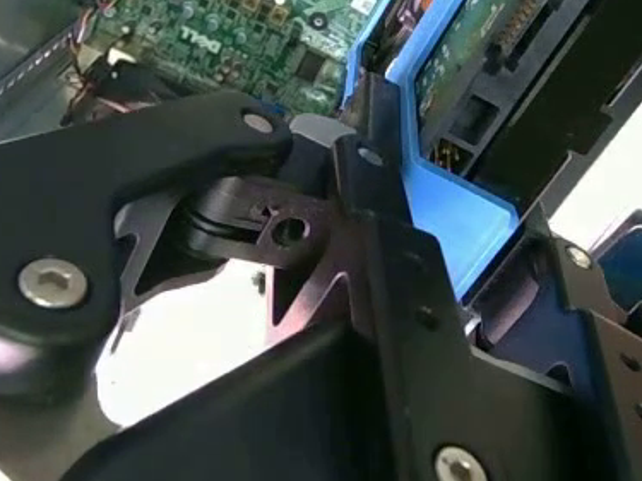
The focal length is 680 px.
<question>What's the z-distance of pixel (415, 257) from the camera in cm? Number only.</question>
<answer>9.1</answer>
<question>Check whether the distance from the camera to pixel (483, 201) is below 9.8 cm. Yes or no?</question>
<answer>no</answer>
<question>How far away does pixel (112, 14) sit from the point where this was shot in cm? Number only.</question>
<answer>42.5</answer>
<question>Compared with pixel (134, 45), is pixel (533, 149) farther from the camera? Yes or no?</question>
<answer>no</answer>
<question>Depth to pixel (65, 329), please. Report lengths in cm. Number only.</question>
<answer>6.8</answer>
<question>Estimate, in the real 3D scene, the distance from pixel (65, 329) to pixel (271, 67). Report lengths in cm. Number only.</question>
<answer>39.0</answer>
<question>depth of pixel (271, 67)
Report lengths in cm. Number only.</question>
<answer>43.8</answer>
